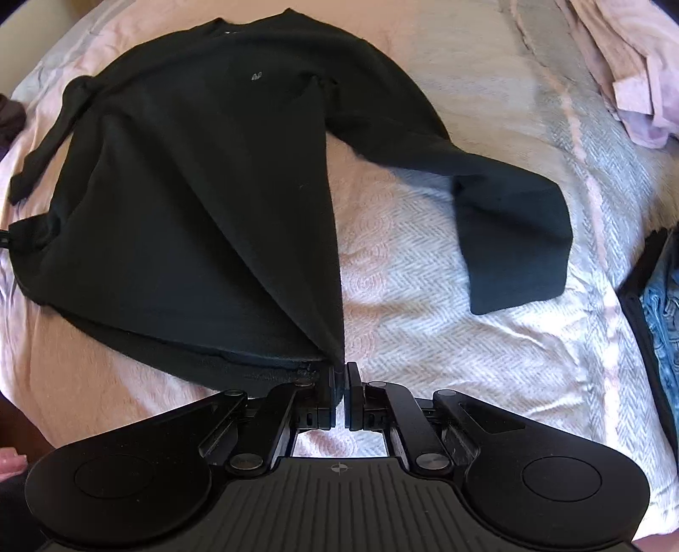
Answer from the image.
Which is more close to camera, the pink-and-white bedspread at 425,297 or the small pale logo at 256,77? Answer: The pink-and-white bedspread
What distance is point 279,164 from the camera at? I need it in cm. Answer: Roughly 25 cm
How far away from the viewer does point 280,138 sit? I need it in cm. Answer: Roughly 26 cm
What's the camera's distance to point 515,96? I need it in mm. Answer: Roughly 321 mm
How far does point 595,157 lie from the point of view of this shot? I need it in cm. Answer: Roughly 29 cm
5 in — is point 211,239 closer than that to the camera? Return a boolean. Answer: False
